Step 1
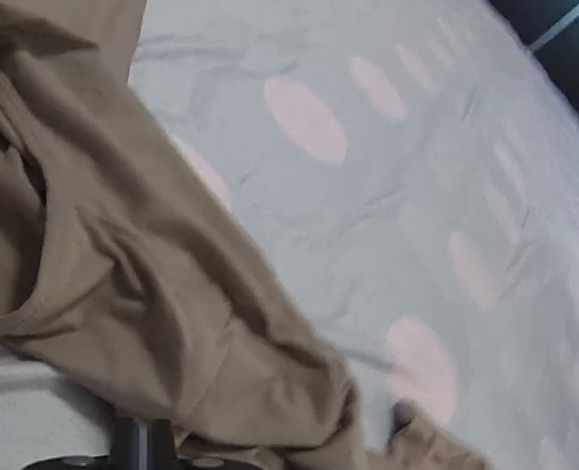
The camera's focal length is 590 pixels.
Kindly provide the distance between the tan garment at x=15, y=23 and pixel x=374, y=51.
The vector from the tan garment at x=15, y=23 to pixel x=374, y=51 has a length of 41.1 centimetres.
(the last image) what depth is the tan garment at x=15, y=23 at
Seen from the camera, the tan garment at x=15, y=23 lies at a depth of 23.2 centimetres.
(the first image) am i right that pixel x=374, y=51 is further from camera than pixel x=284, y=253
yes
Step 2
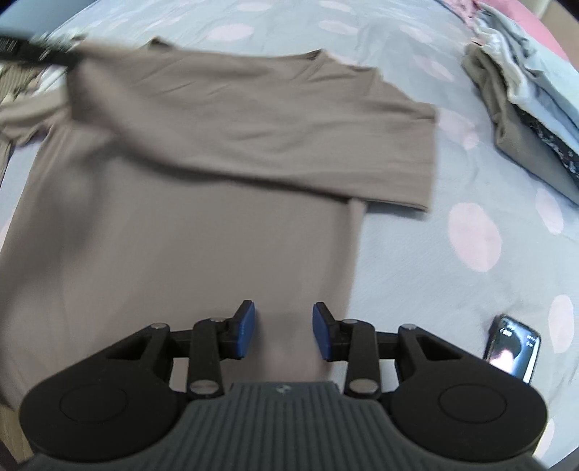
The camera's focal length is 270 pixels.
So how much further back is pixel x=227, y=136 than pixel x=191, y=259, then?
Relative to pixel x=191, y=259, pixel x=227, y=136 is further back by 4.0 centimetres.
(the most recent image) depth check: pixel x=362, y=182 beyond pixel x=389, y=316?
yes
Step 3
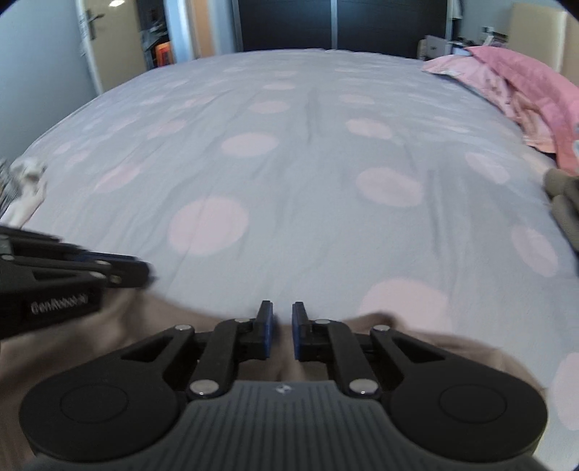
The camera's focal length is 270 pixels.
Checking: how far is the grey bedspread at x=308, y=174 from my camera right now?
Measured from the camera, the grey bedspread at x=308, y=174 is 27.8 centimetres away.
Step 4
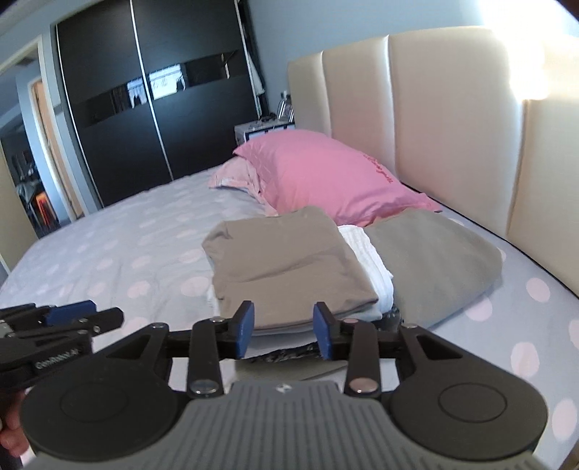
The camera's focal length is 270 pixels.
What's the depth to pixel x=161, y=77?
The picture puts pixel x=161, y=77 at a depth of 182.9 centimetres.
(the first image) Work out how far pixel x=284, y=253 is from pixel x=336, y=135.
distance from pixel x=284, y=253 to pixel x=336, y=135 is roughly 14.0 centimetres
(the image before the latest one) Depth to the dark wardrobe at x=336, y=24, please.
In camera coordinates, the dark wardrobe at x=336, y=24 has a depth of 153.1 centimetres.
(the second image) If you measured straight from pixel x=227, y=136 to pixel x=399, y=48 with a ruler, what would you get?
Between pixel x=227, y=136 and pixel x=399, y=48, the distance is 34.8 centimetres.
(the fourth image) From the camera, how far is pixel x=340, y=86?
The camera is separated from pixel x=340, y=86 by 98.3 centimetres.
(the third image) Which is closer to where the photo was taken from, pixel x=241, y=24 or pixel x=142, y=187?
In the depth comparison of pixel x=241, y=24 and pixel x=142, y=187, the closer one is pixel x=142, y=187.
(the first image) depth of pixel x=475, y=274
Measured from the camera, pixel x=475, y=274 is 46.3 centimetres away.
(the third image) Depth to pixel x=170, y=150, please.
The picture puts pixel x=170, y=150 at a depth of 34.0 centimetres.
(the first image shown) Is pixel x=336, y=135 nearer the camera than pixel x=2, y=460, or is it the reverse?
Of pixel x=336, y=135 and pixel x=2, y=460, nearest the camera position is pixel x=2, y=460.
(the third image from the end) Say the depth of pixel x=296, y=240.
Pixel x=296, y=240 sits 19.1 centimetres from the camera.
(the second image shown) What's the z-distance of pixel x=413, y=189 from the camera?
The distance from the camera to pixel x=413, y=189 is 21.0 centimetres.
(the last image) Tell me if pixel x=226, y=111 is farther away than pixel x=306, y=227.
yes
